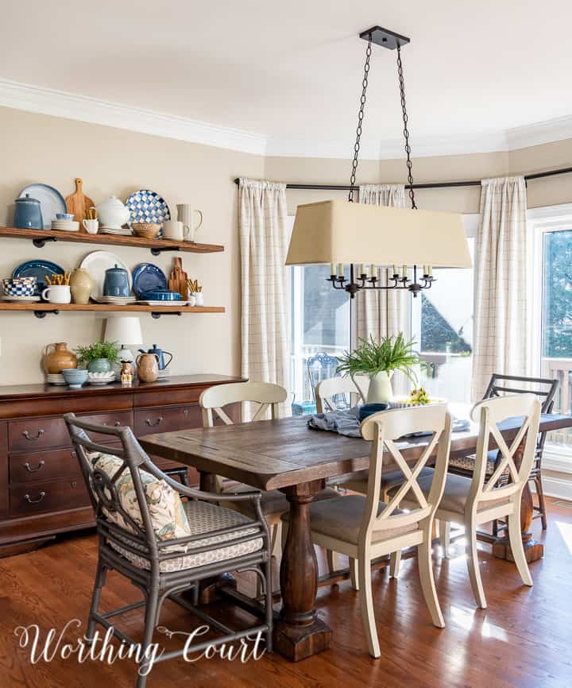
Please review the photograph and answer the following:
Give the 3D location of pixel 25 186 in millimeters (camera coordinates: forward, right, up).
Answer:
(4273, -1653, 999)

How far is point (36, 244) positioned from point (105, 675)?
274 cm

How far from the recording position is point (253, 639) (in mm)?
2779

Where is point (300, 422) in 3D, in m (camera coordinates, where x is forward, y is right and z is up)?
(3.56, 0.08, -0.41)

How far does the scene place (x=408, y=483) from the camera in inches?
107

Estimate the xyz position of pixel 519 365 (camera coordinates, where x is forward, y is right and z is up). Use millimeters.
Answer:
(5137, 1775, -160)

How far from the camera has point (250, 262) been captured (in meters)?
5.32

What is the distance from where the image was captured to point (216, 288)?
526cm

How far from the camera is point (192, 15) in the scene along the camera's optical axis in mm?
3223

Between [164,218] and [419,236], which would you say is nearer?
[419,236]

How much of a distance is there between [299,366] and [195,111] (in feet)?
7.24

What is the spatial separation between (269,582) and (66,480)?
6.12 ft

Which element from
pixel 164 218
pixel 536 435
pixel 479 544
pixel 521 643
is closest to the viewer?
pixel 521 643

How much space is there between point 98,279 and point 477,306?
114 inches

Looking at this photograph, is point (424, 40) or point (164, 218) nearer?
point (424, 40)

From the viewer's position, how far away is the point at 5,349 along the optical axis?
4.22 m

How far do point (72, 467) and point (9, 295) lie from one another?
1.11 metres

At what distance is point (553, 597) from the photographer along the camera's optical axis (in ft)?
10.5

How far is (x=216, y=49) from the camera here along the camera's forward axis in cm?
363

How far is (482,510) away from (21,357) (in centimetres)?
292

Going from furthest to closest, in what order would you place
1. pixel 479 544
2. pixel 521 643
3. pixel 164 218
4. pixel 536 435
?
pixel 164 218
pixel 479 544
pixel 536 435
pixel 521 643

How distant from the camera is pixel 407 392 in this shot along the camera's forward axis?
570cm
